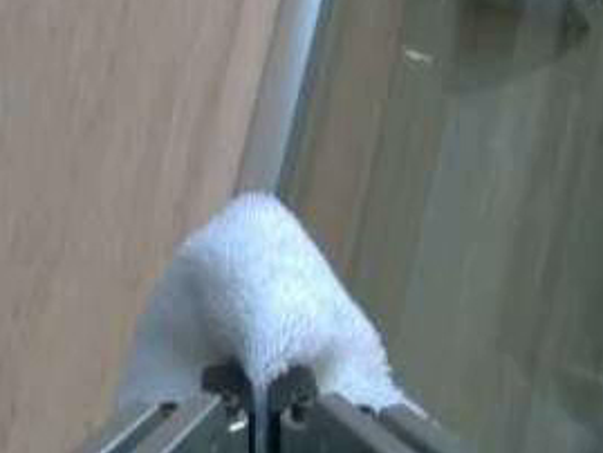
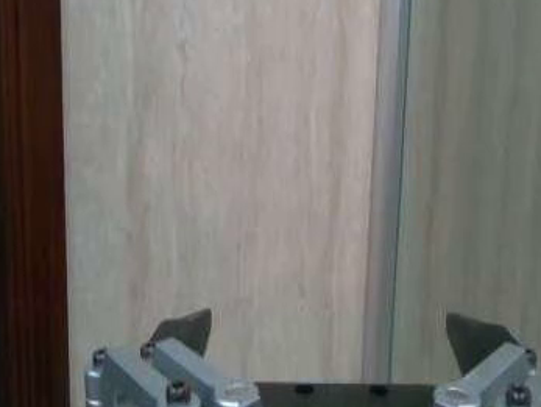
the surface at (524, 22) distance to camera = 64 cm
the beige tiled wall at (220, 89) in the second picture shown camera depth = 68 cm
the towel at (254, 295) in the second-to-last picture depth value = 19 cm
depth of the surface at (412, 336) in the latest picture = 82 cm
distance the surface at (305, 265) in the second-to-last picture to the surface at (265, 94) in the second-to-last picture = 50 cm
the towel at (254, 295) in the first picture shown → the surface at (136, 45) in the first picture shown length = 34 cm
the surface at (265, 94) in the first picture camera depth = 69 cm
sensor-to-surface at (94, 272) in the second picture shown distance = 62 cm
